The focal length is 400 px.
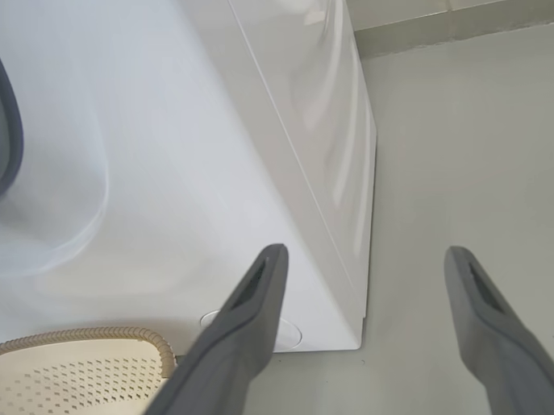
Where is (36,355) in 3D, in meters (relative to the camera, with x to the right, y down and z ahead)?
(-0.259, 0.162, 0.485)

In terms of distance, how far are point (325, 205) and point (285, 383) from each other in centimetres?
23.3

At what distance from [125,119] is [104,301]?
25.3 centimetres

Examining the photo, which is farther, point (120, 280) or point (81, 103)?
point (120, 280)

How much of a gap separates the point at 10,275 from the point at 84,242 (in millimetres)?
124

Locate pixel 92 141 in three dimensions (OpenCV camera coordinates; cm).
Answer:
(-11.4, -4.2, 27.0)

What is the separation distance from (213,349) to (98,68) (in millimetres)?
195

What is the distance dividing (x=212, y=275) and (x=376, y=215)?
0.288m

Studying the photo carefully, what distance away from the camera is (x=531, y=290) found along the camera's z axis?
0.399 meters

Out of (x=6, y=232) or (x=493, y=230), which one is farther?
(x=493, y=230)

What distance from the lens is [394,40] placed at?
840mm

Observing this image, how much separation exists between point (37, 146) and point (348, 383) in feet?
1.176

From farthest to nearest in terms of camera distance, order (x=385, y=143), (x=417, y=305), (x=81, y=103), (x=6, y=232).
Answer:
(x=385, y=143) > (x=417, y=305) > (x=6, y=232) > (x=81, y=103)

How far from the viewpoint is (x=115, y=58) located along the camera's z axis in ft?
0.696

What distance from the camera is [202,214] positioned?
0.967 ft

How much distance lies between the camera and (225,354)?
7.0 cm

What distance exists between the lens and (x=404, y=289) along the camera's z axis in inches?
18.45

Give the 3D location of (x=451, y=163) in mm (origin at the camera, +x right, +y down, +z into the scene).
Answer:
(266, -68, 572)

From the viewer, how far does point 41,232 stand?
0.383 m

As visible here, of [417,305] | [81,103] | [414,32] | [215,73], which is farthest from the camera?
[414,32]

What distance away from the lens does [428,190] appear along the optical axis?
553mm

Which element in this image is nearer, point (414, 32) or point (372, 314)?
point (372, 314)

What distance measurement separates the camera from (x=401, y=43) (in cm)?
83.8
